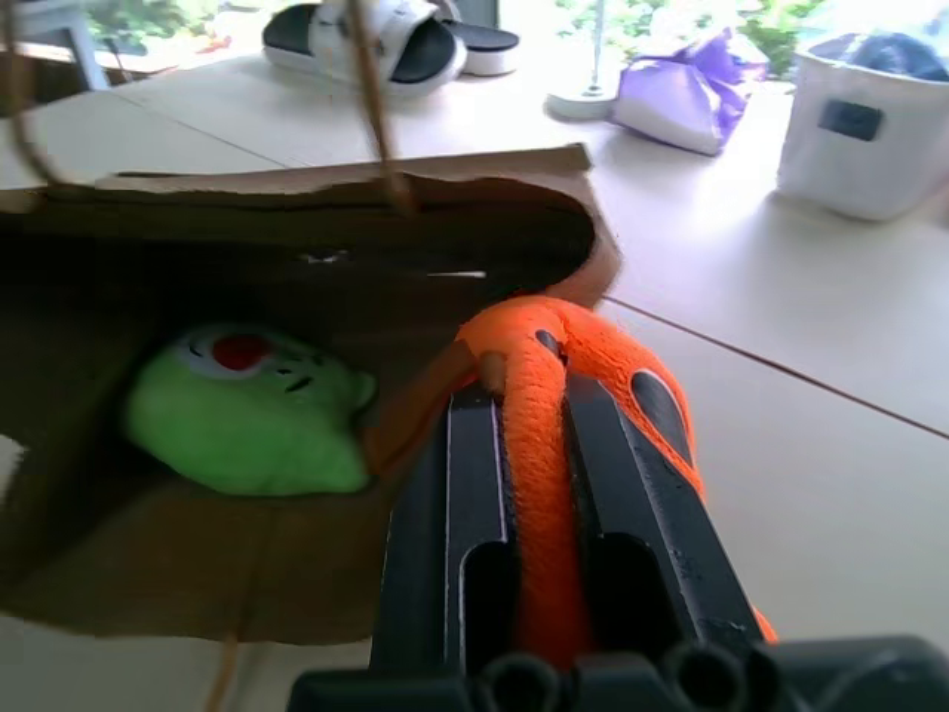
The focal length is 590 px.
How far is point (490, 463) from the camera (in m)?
0.069
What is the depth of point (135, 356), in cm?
21.9
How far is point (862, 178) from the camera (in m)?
0.356
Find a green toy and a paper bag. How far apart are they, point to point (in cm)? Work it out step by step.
Green toy: at (243, 410), depth: about 20.8 cm
Paper bag: at (91, 562), depth: about 19.0 cm
Gap across the image: about 6.6 cm
Depth gap = 20.8 - 19.0 = 1.8 cm
Distance = sqrt(gap across the image^2 + depth gap^2) = sqrt(6.6^2 + 1.8^2) = 6.8 cm
